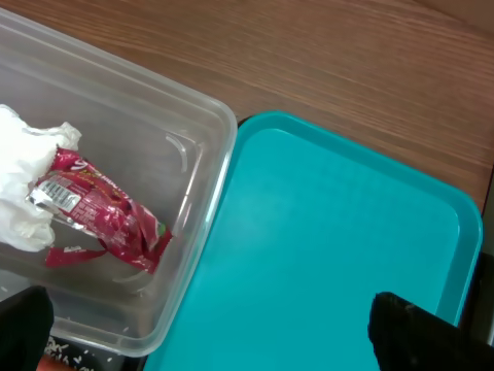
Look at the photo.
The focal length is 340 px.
Query: Could you tell me how far to the left or right the red wrapper at (x=74, y=192) is from the fingers (cm)?
Result: Close to 10.3 cm left.
Query: How far back from the lens is the red wrapper at (x=74, y=192) (cm)?
Result: 25.1 cm from the camera.
